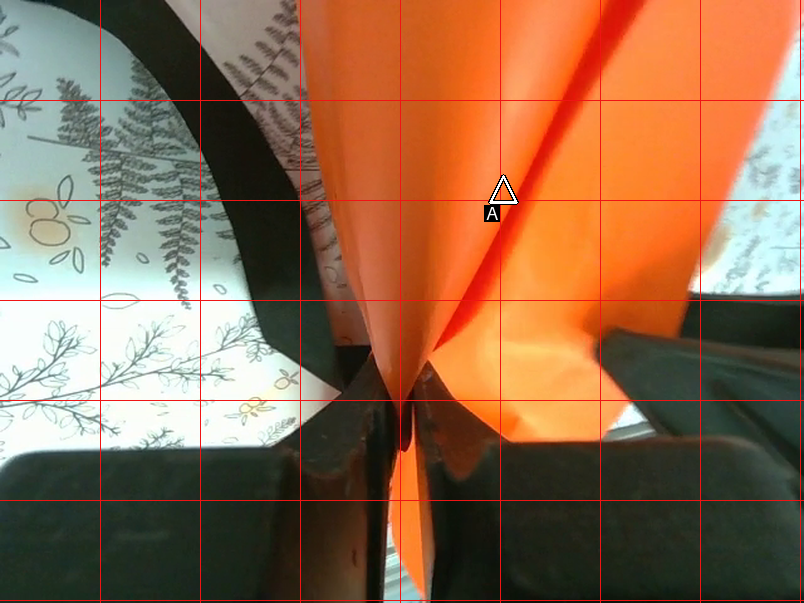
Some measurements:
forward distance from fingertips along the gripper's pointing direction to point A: 0.044 meters
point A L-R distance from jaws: right by 0.031 meters
